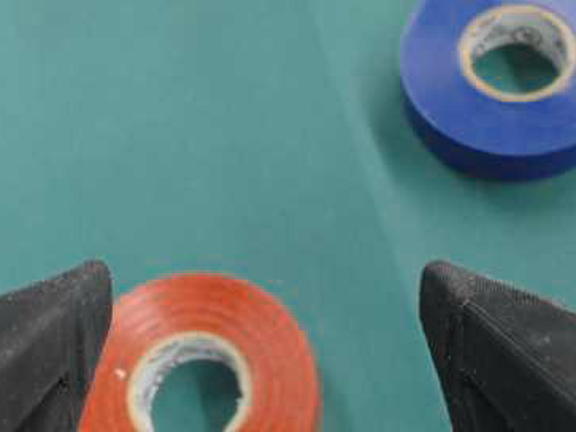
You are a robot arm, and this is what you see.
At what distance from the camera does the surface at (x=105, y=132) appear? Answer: 35.9 centimetres
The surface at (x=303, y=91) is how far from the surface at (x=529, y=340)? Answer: 24.6 centimetres
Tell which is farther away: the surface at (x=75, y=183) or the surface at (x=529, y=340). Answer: The surface at (x=75, y=183)
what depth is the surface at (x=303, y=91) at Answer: 35.9 centimetres
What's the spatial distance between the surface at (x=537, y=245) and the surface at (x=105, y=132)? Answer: 15.1 centimetres
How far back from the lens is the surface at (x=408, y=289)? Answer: 32.3 centimetres
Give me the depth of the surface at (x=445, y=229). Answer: 33.1 centimetres
